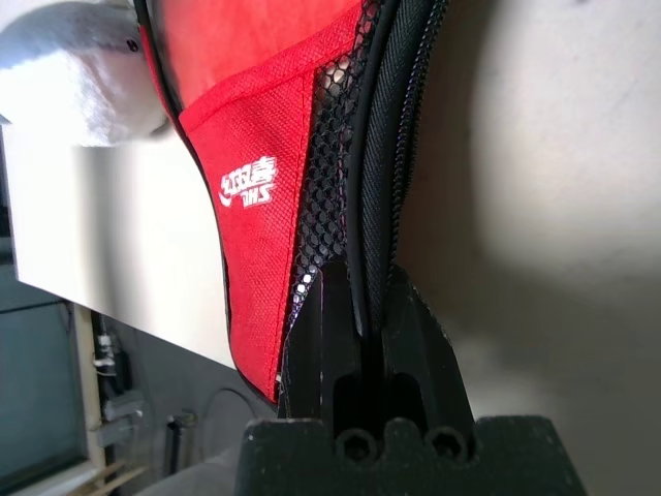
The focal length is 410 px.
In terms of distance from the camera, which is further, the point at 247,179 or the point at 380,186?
the point at 247,179

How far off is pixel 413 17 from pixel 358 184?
41 millimetres

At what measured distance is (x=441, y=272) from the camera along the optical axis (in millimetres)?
119

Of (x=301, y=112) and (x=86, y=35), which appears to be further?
(x=86, y=35)

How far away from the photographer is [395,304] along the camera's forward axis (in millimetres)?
100

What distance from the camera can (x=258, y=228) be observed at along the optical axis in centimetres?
13.7

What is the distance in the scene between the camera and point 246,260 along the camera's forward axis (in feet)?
0.47

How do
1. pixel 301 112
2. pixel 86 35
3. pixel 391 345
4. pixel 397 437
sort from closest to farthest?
pixel 397 437 < pixel 391 345 < pixel 301 112 < pixel 86 35

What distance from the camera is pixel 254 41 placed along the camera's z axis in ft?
0.49

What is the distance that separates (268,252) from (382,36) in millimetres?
72

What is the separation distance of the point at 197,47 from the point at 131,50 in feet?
0.12

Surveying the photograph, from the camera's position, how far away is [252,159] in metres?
0.14

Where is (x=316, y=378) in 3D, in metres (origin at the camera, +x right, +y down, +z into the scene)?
(-0.002, 0.027, 0.085)

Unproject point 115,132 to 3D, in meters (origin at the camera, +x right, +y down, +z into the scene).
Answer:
(-0.108, -0.059, 0.208)

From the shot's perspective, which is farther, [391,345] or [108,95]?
[108,95]

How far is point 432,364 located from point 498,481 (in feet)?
0.10

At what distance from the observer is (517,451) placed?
0.191ft

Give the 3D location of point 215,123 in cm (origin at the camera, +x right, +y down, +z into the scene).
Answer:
(-4.1, -4.7, 15.2)

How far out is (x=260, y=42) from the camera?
0.15 metres

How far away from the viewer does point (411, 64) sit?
0.315ft

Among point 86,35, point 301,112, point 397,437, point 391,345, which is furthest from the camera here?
point 86,35
